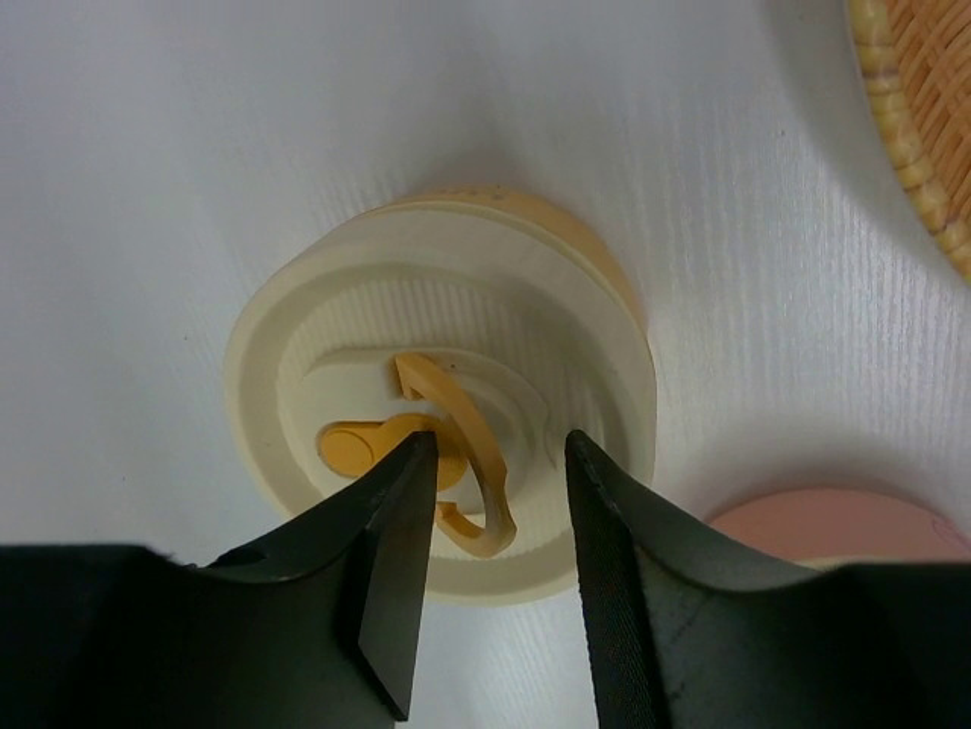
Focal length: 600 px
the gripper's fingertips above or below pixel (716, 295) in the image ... below
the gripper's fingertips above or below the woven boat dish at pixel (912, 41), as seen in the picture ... below
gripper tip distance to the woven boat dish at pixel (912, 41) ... 12.8 cm
